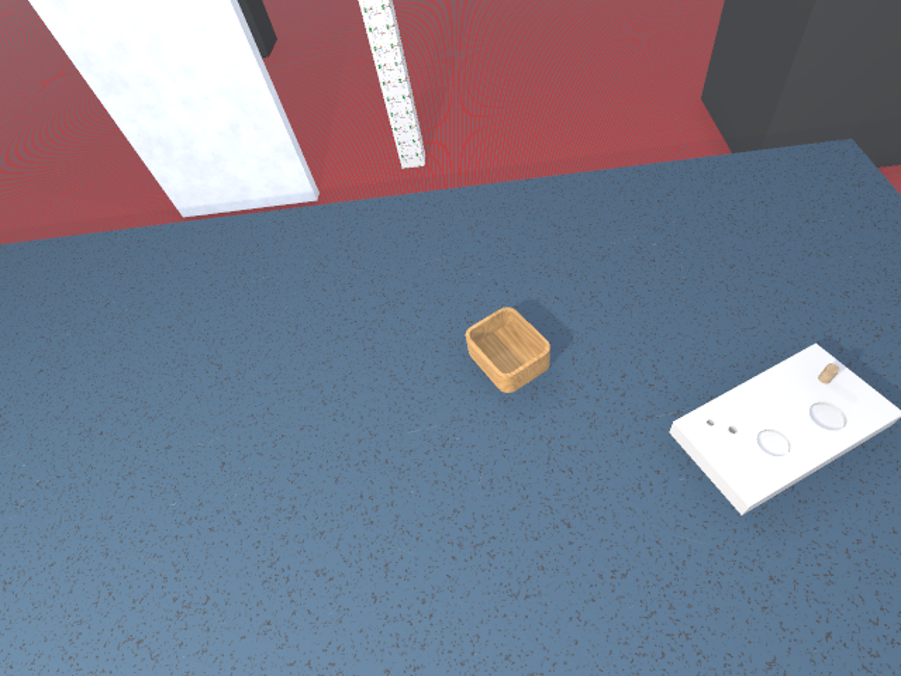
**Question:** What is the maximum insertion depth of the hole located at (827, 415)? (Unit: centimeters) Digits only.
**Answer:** 0.4

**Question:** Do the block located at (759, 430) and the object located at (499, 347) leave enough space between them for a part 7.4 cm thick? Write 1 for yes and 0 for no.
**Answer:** 1

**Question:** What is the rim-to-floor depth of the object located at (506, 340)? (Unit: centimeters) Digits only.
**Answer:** 2.4

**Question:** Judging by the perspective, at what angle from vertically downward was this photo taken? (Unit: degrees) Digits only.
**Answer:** 38

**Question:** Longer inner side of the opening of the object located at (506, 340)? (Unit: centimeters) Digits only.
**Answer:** 6.4

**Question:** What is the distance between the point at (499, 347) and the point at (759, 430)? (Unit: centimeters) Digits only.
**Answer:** 23.4

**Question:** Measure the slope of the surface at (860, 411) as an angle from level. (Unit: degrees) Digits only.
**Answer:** 0

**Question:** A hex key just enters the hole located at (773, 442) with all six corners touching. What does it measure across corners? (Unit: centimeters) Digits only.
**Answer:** 2.3

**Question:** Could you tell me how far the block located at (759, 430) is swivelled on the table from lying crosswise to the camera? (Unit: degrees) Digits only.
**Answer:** 26

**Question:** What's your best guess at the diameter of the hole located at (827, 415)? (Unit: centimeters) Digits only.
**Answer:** 2.6

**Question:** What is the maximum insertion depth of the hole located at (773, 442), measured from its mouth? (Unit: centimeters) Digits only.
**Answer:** 0.3

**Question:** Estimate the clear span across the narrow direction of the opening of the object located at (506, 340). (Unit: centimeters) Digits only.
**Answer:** 5.2

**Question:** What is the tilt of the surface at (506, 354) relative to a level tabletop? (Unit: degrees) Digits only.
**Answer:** 0

